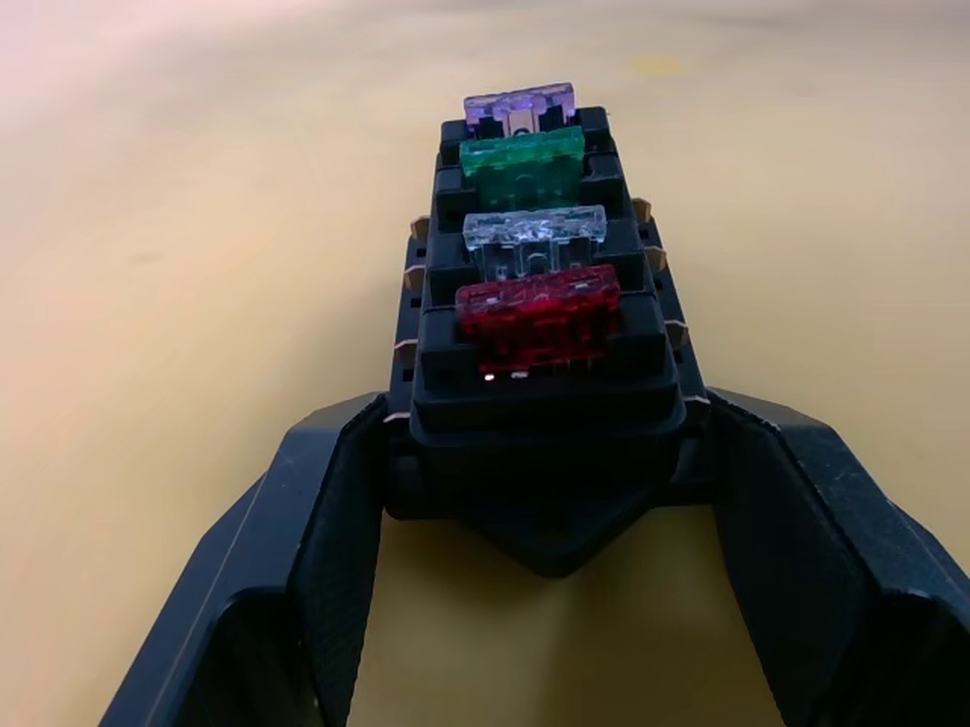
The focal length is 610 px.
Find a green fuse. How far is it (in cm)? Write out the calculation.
Pixel: (526, 170)
Edges: (469, 180), (581, 164)
Apparent size = √((581 - 469)² + (180 - 164)²) = 113 px
Physical size ≈ 2.1 cm
Depth = focal length · physical size / apparent size = 610 · 2.1 / 113 = 11.3 cm
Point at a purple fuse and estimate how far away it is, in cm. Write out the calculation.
Pixel: (517, 109)
Edges: (466, 120), (573, 103)
Apparent size = √((573 - 466)² + (120 - 103)²) = 108 px
Physical size ≈ 2.2 cm
Depth = focal length · physical size / apparent size = 610 · 2.2 / 108 = 12.4 cm
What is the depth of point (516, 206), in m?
0.114
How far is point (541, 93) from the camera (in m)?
0.122
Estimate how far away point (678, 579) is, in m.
0.090
